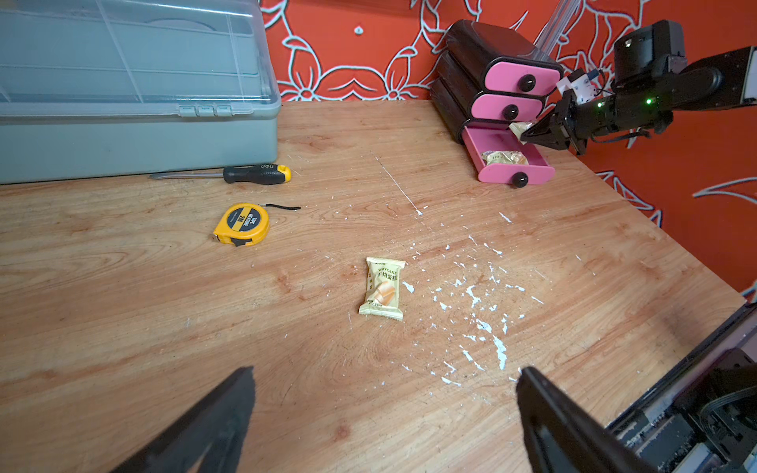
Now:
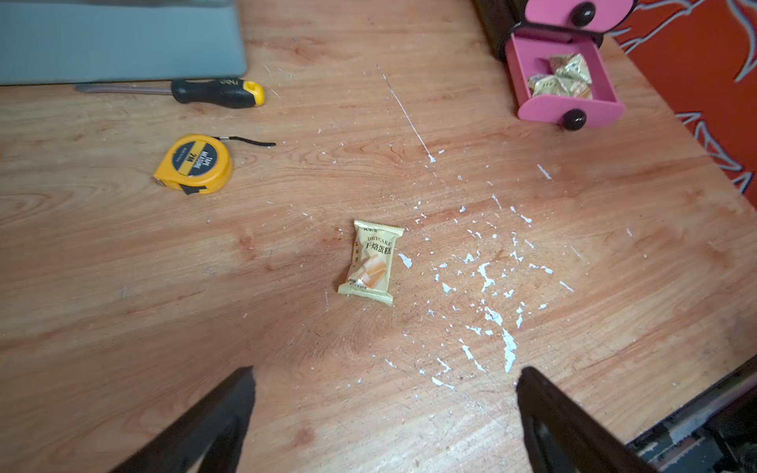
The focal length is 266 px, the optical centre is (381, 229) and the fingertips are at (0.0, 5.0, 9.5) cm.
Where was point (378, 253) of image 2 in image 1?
[388, 279]
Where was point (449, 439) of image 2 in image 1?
[462, 428]
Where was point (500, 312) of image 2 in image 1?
[489, 322]
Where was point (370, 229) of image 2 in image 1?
[379, 263]
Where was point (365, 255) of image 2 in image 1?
[378, 281]
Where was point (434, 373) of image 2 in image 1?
[443, 373]
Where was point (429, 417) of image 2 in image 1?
[444, 410]
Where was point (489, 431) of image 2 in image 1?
[495, 419]
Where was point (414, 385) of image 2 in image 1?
[428, 384]
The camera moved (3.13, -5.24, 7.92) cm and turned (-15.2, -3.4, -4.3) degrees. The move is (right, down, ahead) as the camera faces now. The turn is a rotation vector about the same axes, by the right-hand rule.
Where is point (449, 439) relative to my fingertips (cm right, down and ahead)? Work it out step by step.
Match in image 1: (462, 428)
Lens distortion: small
Without the rotation = (462, 428) rotated by (15.2, 3.4, 4.3) degrees = (456, 342)
Parallax in y = 342 - 439 = -97 px
Pixels from centre = 342 - 229 = 113 px
Depth = (focal length * move down - pixels from centre * move ahead) / parallax = (266 * (-5.24) - 113 * 7.92) / (-97) = (-1393.84 - 894.96) / (-97) = -2288.8 / (-97) = 23.6 cm
Right of the camera: about 6.0 cm
Down from the camera: about 17.6 cm
From the fingertips = (right, down, depth) - fingertips = (6.0, 17.6, 23.6) - (0.0, 5.0, 9.5) = (6.0, 12.6, 14.1) cm
Would the fingertips close on that exact spot? no
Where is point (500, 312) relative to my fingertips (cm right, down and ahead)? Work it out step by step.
Match in image 1: (489, 322)
Lens distortion: small
Without the rotation = (489, 322) rotated by (15.2, 3.4, 4.3) degrees = (496, 257)
Parallax in y = 257 - 312 = -55 px
Pixels from centre = 257 - 229 = 28 px
Depth = (focal length * move down - pixels from centre * move ahead) / parallax = (266 * (-5.24) - 28 * 7.92) / (-55) = (-1393.84 - 221.76) / (-55) = -1615.6 / (-55) = 29.4 cm
Right of the camera: about 13.1 cm
Down from the camera: about 8.6 cm
From the fingertips = (right, down, depth) - fingertips = (13.1, 8.6, 29.4) - (0.0, 5.0, 9.5) = (13.1, 3.6, 19.9) cm
Would the fingertips close on that exact spot? no
